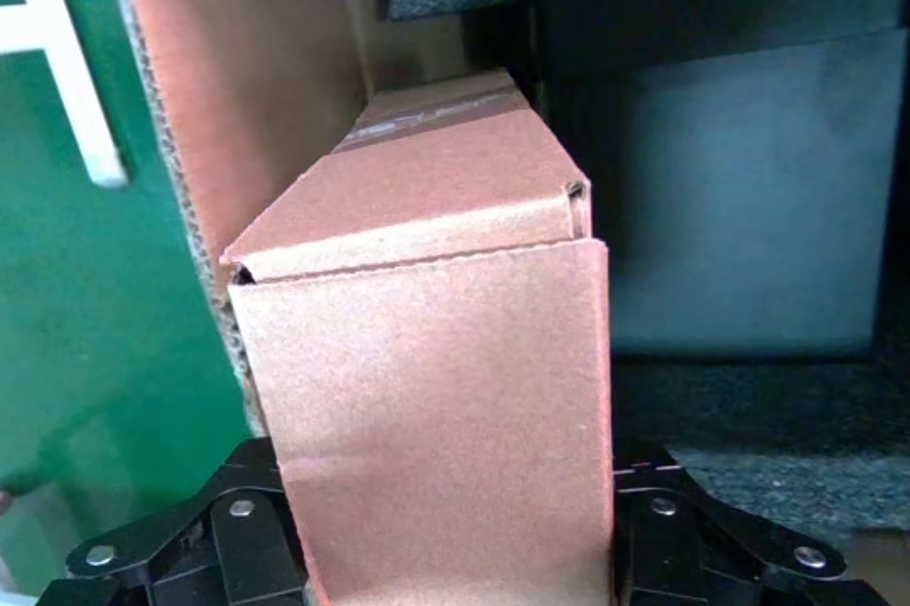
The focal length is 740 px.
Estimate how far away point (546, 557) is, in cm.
12.5
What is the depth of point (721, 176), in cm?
38.0
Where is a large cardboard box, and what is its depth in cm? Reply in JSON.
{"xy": [419, 265], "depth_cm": 10.3}
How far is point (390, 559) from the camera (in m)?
0.128
